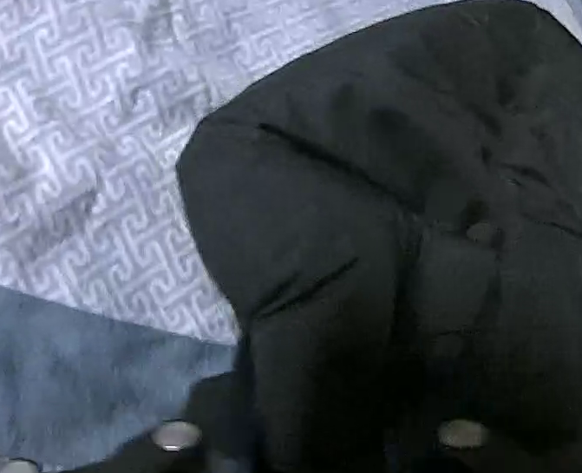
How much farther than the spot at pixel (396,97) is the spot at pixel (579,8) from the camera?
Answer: Approx. 21.5cm
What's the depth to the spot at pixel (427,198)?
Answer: Approx. 14.8cm
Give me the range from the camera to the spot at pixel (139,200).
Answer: Approx. 12.8cm
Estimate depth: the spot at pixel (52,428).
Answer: Approx. 10.6cm
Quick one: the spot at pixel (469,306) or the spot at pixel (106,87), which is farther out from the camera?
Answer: The spot at pixel (469,306)
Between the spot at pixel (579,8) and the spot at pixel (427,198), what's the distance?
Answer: Approx. 33.3cm
